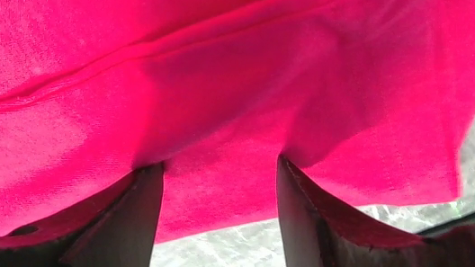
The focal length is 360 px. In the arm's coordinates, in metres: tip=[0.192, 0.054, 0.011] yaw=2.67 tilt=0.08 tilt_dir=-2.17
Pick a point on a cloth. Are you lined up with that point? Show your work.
Cloth: pixel (206, 18)
Going straight down, the gripper lands at: (218, 166)
Error right in the picture ≈ -0.002 m
Error up in the picture ≈ 0.068 m
Picture right, in the arm's axes = (cos(yaw), sin(yaw)) = (cos(2.67), sin(2.67)) = (-0.891, 0.454)
Picture up, in the arm's axes = (-sin(yaw), cos(yaw)) = (-0.454, -0.891)
Move = error right * picture right + error up * picture up = -0.002 * (-0.891, 0.454) + 0.068 * (-0.454, -0.891) = (-0.029, -0.061) m
Target = tip + move = (0.192, 0.054) + (-0.029, -0.061) = (0.163, -0.007) m
Length of the move = sqrt((-0.029)^2 + (-0.061)^2) = 0.068 m
Lined up (within 0.02 m)? 0.068 >= 0.02, so no
